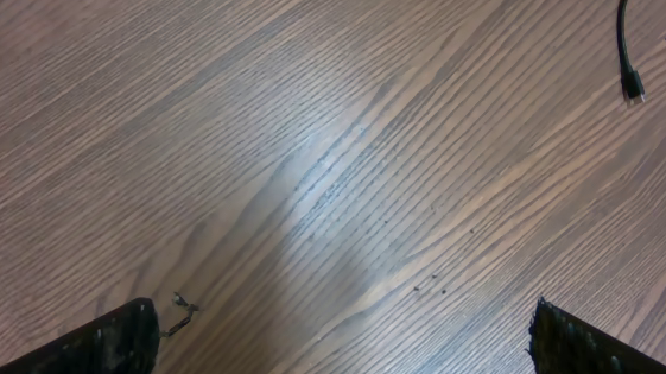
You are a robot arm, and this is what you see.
[request] what is distance of point <562, 120> to the camera
Reply in plain English.
[reply] Point <562, 120> has a depth from the camera of 32.8cm.
[request] how far point <43, 119> from the small frayed fibre @ <188, 315>
Reply in plain English.
[reply] As the crow flies, point <43, 119> to the small frayed fibre @ <188, 315> is 17.6cm.
[request] What's the depth to the small frayed fibre @ <188, 315>? Reply in plain English.
[reply] The distance from the camera to the small frayed fibre @ <188, 315> is 28.3cm.
[request] How far does point <349, 96> lie from the point of view of this shot? Reply in plain English.
[reply] Relative to the camera, point <349, 96> sits at a depth of 31.0cm.
